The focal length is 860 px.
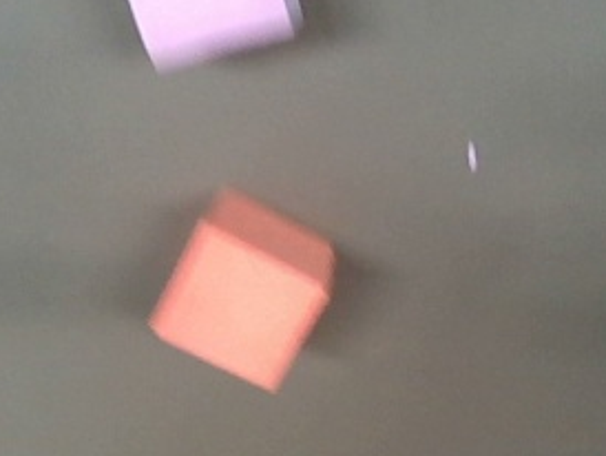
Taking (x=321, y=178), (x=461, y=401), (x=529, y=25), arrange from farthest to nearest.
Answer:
(x=461, y=401) > (x=321, y=178) > (x=529, y=25)

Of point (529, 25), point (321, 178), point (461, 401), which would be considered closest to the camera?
point (529, 25)

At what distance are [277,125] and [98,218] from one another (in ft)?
0.344

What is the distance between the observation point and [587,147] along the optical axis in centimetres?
41.5

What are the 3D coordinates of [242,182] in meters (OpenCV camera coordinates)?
(-0.030, -0.022, 0.433)

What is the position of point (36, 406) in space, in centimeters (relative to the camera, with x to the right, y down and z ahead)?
(-15.4, 10.2, 48.3)

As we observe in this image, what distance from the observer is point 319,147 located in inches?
16.71

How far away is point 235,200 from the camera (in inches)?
16.85

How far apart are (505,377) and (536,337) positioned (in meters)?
0.028

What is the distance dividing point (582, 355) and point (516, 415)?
0.159 feet

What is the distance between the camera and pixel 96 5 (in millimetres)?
412

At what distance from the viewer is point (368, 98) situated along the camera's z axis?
16.37 inches

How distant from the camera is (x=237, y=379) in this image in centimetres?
46.7

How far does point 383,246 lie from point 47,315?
0.186m

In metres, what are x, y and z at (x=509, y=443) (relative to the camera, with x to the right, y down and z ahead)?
(0.115, 0.120, 0.467)

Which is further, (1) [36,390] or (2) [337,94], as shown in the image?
(1) [36,390]

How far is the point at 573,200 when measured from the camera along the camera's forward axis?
0.423m

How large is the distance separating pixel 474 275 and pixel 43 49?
23.8 centimetres

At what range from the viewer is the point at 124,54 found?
418 millimetres

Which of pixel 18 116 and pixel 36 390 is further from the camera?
pixel 36 390

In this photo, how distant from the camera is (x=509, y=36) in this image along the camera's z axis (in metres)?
0.402

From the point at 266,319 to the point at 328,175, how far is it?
0.083 m
